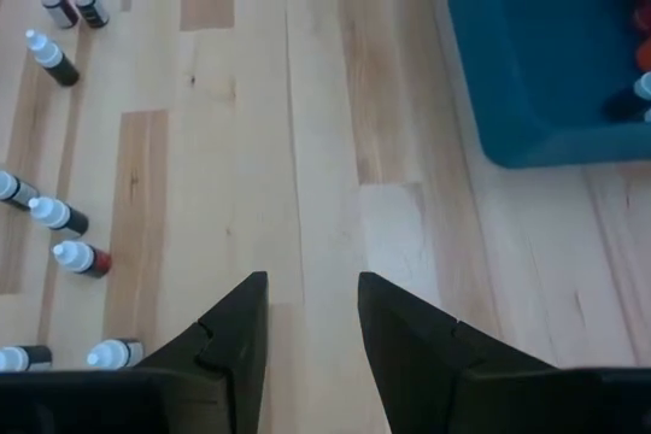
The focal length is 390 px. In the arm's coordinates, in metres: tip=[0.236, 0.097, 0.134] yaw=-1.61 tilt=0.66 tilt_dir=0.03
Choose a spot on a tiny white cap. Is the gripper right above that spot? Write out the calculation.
Tiny white cap: at (51, 212)
Going straight down, the gripper lands at: (304, 316)
Error right in the image ~ -0.155 m
Error up in the image ~ 0.058 m
Image right, in the arm's axes = (cos(yaw), sin(yaw)) = (cos(-1.61), sin(-1.61)) = (-0.039, -0.999)
Image up, in the arm's axes = (-sin(yaw), cos(yaw)) = (0.999, -0.039)
Move = error right * image right + error up * image up = -0.155 * (-0.039, -0.999) + 0.058 * (0.999, -0.039) = (0.064, 0.153) m
Target = tip + move = (0.236, 0.097) + (0.064, 0.153) = (0.300, 0.250) m
Distance to move = sqrt(0.064**2 + 0.153**2) = 0.166 m
Lined up (within 0.02 m)? 0.166 >= 0.02, so no
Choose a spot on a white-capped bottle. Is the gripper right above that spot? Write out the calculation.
White-capped bottle: at (13, 359)
Going straight down, the gripper lands at: (304, 316)
Error right in the image ~ -0.165 m
Error up in the image ~ -0.027 m
Image right, in the arm's axes = (cos(yaw), sin(yaw)) = (cos(-1.61), sin(-1.61)) = (-0.039, -0.999)
Image up, in the arm's axes = (-sin(yaw), cos(yaw)) = (0.999, -0.039)
Move = error right * image right + error up * image up = -0.165 * (-0.039, -0.999) + (-0.027) * (0.999, -0.039) = (-0.021, 0.166) m
Target = tip + move = (0.236, 0.097) + (-0.021, 0.166) = (0.215, 0.263) m
Distance to move = sqrt((-0.021)**2 + 0.166**2) = 0.167 m
Lined up (within 0.02 m)? 0.167 >= 0.02, so no
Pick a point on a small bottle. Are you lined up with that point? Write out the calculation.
Small bottle: at (51, 58)
Going straight down, the gripper lands at: (304, 316)
Error right in the image ~ -0.184 m
Error up in the image ~ 0.182 m
Image right, in the arm's axes = (cos(yaw), sin(yaw)) = (cos(-1.61), sin(-1.61)) = (-0.039, -0.999)
Image up, in the arm's axes = (-sin(yaw), cos(yaw)) = (0.999, -0.039)
Move = error right * image right + error up * image up = -0.184 * (-0.039, -0.999) + 0.182 * (0.999, -0.039) = (0.189, 0.177) m
Target = tip + move = (0.236, 0.097) + (0.189, 0.177) = (0.425, 0.274) m
Distance to move = sqrt(0.189**2 + 0.177**2) = 0.259 m
Lined up (within 0.02 m)? 0.259 >= 0.02, so no
